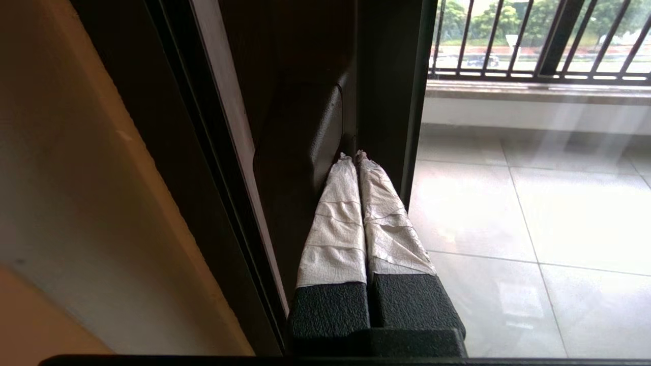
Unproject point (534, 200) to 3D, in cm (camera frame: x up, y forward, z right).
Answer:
(-5.8, 141.0, 89.1)

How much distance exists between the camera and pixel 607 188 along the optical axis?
1426 millimetres

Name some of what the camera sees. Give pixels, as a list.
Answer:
- small black handle [300,148]

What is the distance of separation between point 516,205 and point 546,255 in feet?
0.80

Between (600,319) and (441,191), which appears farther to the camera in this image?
(441,191)

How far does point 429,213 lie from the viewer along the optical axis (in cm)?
140.5

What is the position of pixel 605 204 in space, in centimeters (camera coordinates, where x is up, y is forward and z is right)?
(-7.3, 137.0, 116.7)

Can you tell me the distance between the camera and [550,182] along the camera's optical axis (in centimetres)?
147.1

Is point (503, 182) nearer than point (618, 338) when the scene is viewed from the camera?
No

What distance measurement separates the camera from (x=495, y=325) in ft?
3.52

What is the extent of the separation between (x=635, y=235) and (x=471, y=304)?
75.1 centimetres

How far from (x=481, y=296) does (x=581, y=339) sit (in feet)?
0.99

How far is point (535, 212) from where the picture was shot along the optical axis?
136.5 centimetres

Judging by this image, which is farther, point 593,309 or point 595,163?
point 595,163

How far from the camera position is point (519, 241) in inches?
50.43

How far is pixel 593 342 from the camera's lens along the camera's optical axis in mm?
1022

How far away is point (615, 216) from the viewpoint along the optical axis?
1.33 m

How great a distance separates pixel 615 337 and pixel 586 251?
31.8 centimetres
